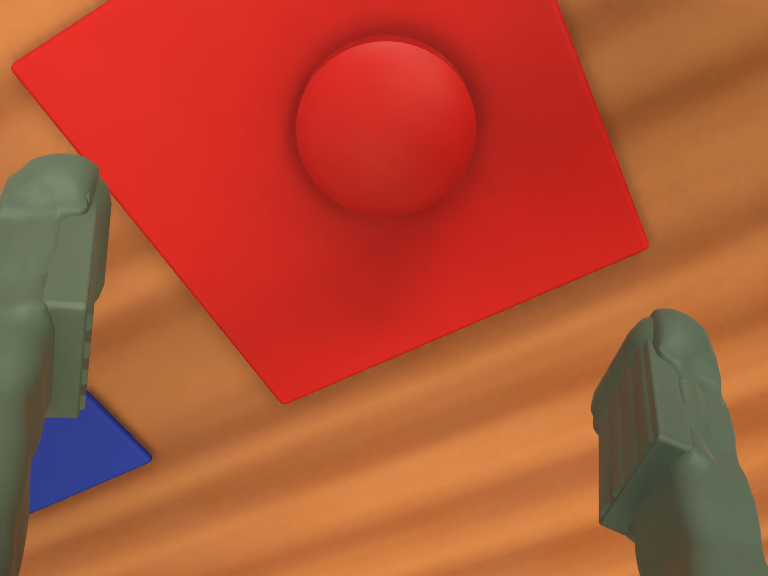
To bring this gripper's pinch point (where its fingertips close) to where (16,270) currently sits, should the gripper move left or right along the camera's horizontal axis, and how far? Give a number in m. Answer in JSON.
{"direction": "left", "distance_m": 0.050}

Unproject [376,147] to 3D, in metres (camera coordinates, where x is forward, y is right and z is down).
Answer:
(0.187, -0.002, -0.039)

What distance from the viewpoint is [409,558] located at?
0.994 ft

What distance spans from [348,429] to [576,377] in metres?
0.088

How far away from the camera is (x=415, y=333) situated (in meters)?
0.234

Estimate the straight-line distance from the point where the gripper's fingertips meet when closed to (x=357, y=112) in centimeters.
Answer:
6.7

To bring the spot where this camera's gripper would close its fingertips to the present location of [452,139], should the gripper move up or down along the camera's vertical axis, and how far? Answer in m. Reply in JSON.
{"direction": "up", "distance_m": 0.042}

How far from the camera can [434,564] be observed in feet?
1.001

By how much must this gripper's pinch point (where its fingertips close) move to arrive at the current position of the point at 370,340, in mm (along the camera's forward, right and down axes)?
(100, -3, 17)

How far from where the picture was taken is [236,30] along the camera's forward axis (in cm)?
18.2

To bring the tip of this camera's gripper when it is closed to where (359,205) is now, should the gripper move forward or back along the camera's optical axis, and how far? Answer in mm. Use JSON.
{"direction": "forward", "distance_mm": 61}

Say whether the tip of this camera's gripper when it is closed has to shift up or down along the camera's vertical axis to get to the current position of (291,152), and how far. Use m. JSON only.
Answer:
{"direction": "up", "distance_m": 0.041}

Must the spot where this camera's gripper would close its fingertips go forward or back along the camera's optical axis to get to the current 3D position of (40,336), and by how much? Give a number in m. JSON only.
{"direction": "back", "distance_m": 0.048}

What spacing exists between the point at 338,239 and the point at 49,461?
0.152 m

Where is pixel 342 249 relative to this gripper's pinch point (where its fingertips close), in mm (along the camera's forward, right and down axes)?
(81, -11, -14)

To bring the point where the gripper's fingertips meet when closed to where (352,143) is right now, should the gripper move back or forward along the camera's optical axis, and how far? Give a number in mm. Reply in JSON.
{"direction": "forward", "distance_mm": 50}

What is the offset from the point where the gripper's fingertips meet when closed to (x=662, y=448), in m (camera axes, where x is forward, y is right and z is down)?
(-0.031, 0.045, 0.023)

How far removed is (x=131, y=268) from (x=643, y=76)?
16.9 cm

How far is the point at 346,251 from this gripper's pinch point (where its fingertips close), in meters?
0.083

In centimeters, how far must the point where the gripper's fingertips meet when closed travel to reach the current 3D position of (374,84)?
6.9
